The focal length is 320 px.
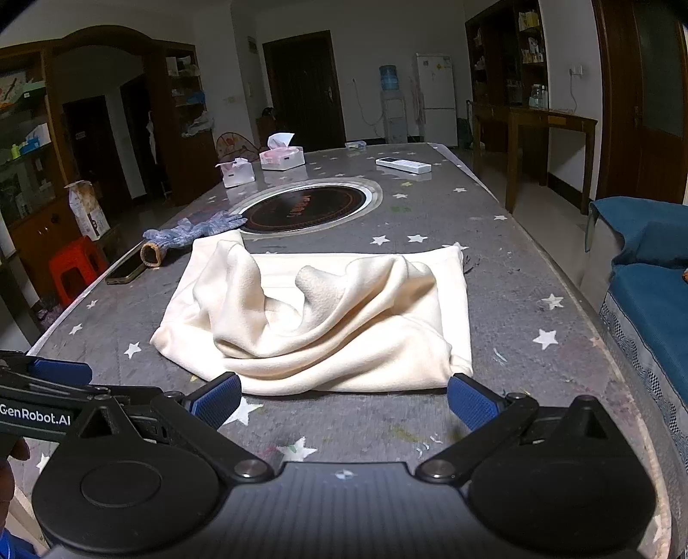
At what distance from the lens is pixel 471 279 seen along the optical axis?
0.30 m

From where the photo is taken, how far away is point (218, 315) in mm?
232

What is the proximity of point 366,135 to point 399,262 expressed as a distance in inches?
190.74

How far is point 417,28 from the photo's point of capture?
3.30 metres

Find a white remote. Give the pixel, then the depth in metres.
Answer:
(402,164), 0.670 metres

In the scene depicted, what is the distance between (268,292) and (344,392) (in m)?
0.15

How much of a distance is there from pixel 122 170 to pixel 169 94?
5.460 feet

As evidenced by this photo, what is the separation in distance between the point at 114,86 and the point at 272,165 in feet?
15.62

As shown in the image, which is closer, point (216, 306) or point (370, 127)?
point (216, 306)

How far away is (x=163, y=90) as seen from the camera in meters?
2.71

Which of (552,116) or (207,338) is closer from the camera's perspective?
(207,338)

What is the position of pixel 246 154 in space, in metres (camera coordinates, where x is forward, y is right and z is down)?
(3.652, -1.241, -1.830)

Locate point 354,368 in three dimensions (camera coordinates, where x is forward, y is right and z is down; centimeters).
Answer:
(20.4, 0.7, 4.6)

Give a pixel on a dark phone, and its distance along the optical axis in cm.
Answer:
(127,271), 42.6 cm

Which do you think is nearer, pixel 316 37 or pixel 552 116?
pixel 552 116

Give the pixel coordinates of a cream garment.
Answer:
(327, 314)

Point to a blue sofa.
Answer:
(645,280)

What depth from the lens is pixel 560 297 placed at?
25.8 cm

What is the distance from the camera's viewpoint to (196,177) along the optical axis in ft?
11.56

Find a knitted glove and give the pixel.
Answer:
(194, 230)

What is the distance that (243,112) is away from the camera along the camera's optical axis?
354.1cm

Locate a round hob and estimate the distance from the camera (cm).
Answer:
(305, 209), 55.2 cm

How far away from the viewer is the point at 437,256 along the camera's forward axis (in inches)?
12.22
